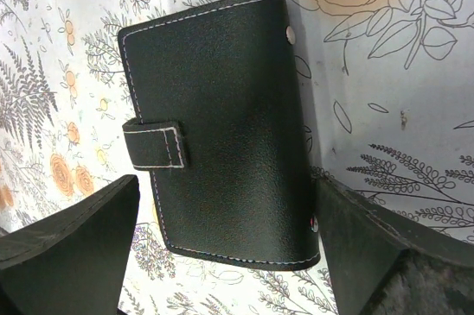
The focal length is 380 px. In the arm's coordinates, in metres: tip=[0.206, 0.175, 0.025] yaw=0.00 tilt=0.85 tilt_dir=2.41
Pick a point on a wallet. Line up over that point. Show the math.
Wallet: at (223, 99)
Going straight down, the gripper lands at: (227, 183)
Offset right in the picture ≈ -0.003 m
Offset up in the picture ≈ 0.034 m
Picture right, in the arm's axes = (cos(yaw), sin(yaw)) = (cos(0.00), sin(0.00)) = (1.000, 0.000)
Picture up, in the arm's axes = (-sin(yaw), cos(yaw)) = (0.000, 1.000)
Move = offset right · picture right + offset up · picture up = -0.003 · (1.000, 0.000) + 0.034 · (0.000, 1.000) = (-0.003, 0.034) m
New position = tip + move = (0.206, 0.175) + (-0.003, 0.034) = (0.203, 0.209) m
Length of the move = √((-0.003)² + 0.034²) = 0.034 m
Lined up before moving (within 0.02 m)? 0.034 ≥ 0.02, so no
